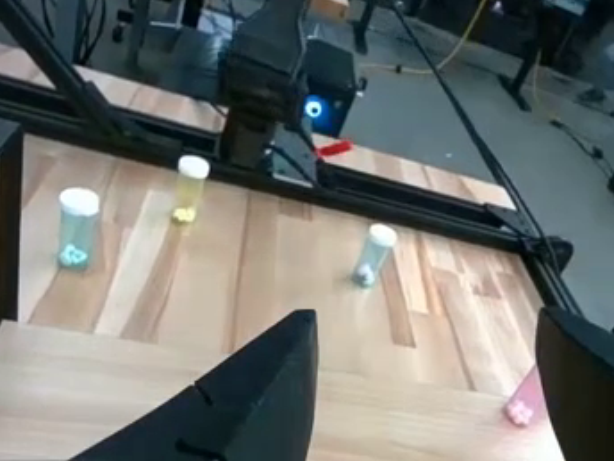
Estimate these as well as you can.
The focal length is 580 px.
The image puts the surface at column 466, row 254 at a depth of 681 mm.
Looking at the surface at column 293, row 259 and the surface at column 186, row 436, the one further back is the surface at column 293, row 259.
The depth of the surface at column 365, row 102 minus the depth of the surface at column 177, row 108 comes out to 2491 mm.
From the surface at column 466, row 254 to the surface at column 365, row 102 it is 2669 mm.
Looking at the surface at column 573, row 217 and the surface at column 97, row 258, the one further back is the surface at column 573, row 217.
